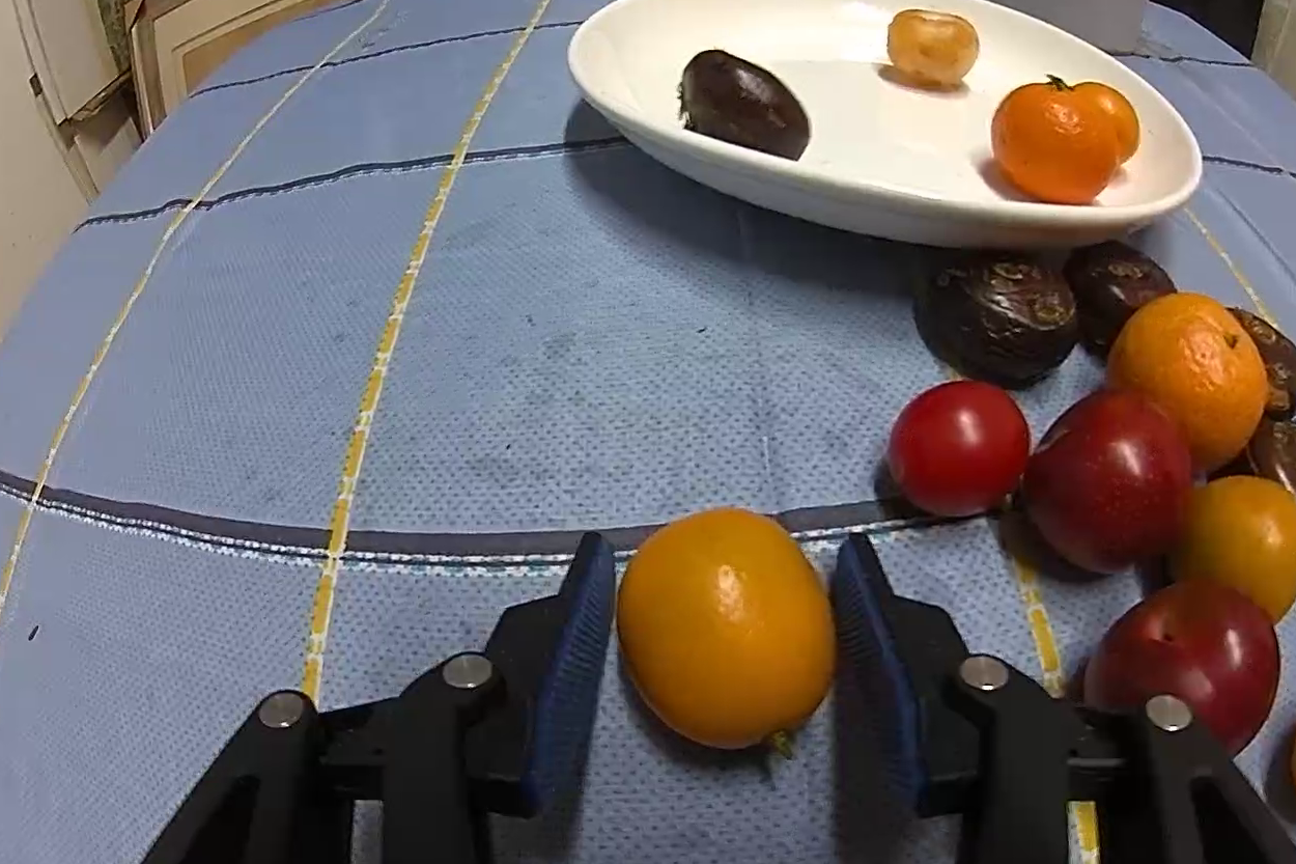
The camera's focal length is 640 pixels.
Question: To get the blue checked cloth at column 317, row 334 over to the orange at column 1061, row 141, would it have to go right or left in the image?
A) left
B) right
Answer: B)

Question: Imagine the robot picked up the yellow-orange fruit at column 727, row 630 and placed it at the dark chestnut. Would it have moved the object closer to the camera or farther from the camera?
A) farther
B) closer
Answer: A)

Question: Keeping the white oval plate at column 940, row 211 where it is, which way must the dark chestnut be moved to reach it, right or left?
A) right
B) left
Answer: A)

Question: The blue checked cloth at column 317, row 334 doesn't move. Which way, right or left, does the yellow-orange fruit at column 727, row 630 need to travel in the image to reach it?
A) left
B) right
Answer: A)

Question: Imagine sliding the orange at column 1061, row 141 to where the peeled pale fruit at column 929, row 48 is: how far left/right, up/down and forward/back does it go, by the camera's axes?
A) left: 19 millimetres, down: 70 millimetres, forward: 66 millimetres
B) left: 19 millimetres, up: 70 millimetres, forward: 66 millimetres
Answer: B)

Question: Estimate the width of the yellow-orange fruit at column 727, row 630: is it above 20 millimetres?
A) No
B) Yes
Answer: B)

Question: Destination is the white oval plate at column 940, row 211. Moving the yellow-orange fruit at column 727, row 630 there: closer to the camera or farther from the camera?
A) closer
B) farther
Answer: B)

